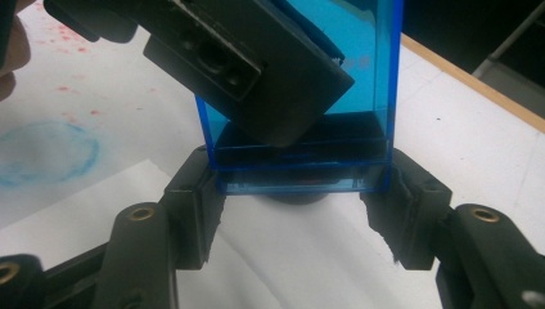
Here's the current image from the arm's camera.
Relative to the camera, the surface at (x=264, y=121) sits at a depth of 6 cm.
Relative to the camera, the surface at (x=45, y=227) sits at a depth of 13 cm.
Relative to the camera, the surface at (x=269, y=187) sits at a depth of 8 cm.
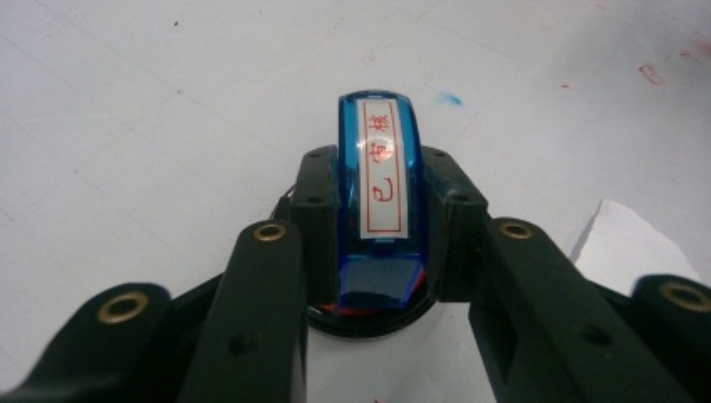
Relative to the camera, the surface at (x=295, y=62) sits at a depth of 19 cm.
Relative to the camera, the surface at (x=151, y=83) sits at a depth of 19 cm.
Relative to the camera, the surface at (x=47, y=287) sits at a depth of 14 cm.
